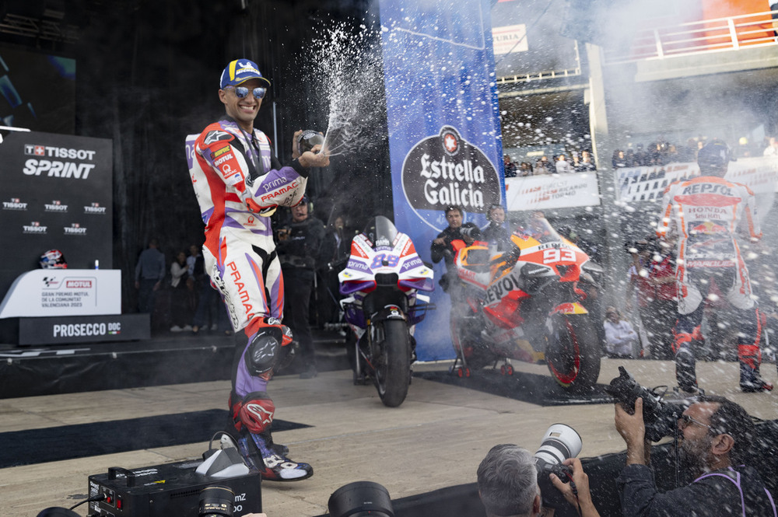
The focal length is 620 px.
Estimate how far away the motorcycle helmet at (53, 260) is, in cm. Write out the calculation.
Opposite edges: (38, 262), (66, 263)
True size ≈ 34.7 cm
Size in pixels = sqrt((66 - 38)^2 + (263 - 262)^2) = 28 px
Depth = focal length * true size / size in pixels = 620 * 34.7 / 28 = 768.4 cm
